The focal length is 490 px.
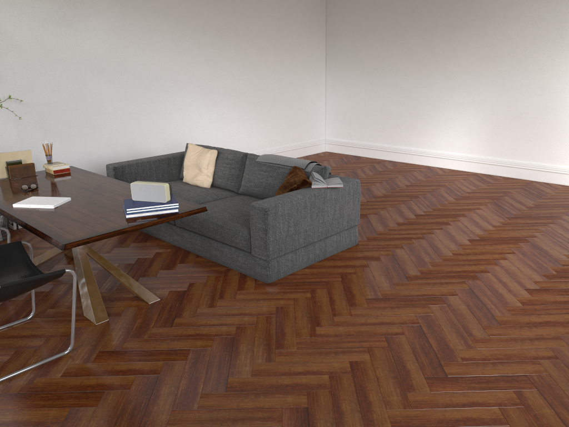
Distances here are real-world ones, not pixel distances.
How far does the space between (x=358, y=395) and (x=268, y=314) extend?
1.04 metres

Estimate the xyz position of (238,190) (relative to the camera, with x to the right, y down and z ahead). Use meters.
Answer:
(-0.49, -0.37, 5.32)

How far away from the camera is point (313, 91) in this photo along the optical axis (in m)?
9.08

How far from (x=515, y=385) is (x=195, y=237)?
292 centimetres

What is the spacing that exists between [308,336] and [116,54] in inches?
190

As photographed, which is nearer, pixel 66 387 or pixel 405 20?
pixel 66 387

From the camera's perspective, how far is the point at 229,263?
14.1 ft

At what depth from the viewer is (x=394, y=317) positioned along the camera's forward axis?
3430mm

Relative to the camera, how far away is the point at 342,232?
4.60 metres

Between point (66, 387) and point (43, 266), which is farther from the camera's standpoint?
point (43, 266)

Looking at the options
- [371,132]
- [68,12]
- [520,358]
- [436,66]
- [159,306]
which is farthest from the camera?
[371,132]

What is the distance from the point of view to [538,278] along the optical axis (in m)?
3.99

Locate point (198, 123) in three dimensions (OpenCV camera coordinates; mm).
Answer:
(-1301, -1513, 7416)

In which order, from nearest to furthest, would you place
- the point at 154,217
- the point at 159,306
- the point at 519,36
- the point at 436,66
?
the point at 154,217 → the point at 159,306 → the point at 519,36 → the point at 436,66

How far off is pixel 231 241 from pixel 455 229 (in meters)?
2.45

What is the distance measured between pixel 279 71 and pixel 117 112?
3066 millimetres

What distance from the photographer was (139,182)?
134 inches

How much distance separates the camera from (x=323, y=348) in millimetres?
3088

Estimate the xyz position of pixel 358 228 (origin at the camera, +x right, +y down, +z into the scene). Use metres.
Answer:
(0.79, 0.05, 5.24)

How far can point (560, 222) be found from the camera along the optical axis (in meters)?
5.30

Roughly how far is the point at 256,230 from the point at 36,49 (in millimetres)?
3726

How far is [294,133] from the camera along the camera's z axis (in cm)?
896

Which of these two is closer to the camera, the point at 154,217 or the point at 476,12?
the point at 154,217
